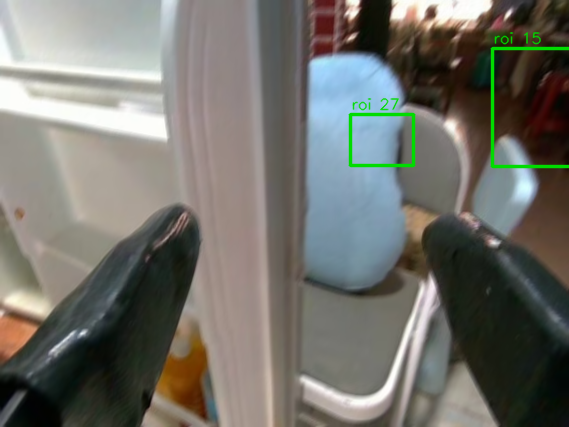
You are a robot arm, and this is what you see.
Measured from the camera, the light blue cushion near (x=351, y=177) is six hundred forty-five millimetres away.
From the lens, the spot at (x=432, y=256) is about ninety-seven millimetres away.
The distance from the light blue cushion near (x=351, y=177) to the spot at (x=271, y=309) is three hundred sixty-six millimetres.
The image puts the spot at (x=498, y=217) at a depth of six hundred sixty-nine millimetres.
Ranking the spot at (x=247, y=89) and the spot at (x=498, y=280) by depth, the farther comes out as the spot at (x=247, y=89).
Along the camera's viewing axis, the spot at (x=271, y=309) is three hundred forty millimetres out.
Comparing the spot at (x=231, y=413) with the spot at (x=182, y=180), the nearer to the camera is the spot at (x=182, y=180).
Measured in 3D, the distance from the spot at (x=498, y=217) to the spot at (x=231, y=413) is five hundred seventy millimetres.
